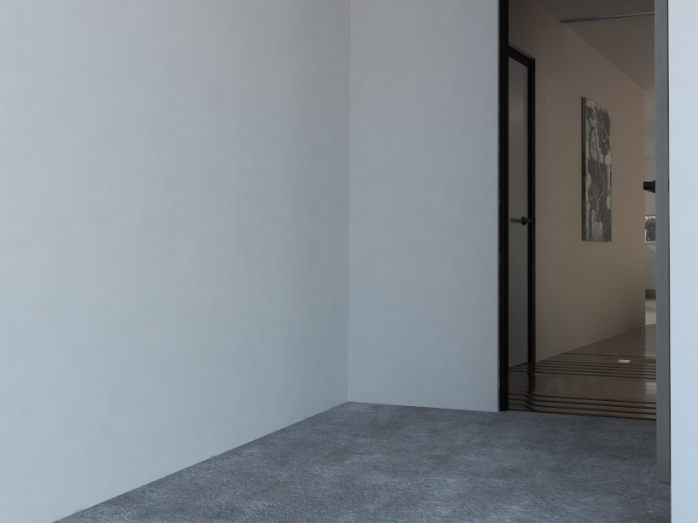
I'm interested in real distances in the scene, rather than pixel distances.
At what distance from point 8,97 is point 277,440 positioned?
5.27ft

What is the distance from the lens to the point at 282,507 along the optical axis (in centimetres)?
223

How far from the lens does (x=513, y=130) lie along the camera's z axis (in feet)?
15.8

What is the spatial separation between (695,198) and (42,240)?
66.7 inches

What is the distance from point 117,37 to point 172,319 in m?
0.91

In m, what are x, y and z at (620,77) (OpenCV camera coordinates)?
(2.58, -1.76, 6.84)

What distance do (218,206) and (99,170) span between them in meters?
0.57

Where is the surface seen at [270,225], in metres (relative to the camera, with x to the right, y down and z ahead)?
(-0.32, -0.15, 3.13)

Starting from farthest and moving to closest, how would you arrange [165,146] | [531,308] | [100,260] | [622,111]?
[622,111] → [531,308] → [165,146] → [100,260]

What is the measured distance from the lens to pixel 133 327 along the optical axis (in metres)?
2.44

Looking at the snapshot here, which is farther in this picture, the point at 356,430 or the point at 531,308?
the point at 531,308

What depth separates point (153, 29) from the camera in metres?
2.49

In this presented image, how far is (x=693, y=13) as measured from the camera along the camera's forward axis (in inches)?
67.2

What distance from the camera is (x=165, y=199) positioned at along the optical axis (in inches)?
101

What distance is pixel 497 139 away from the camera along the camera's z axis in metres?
3.45

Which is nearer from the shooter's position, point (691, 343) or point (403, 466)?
point (691, 343)

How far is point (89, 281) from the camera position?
7.47 ft

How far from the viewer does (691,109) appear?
67.4 inches

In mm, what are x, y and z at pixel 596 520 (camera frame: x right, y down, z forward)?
(675, 711, 2007)

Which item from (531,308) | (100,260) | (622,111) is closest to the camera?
(100,260)

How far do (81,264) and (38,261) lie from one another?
15 centimetres

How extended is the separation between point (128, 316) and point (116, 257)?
19 cm

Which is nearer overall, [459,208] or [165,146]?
[165,146]
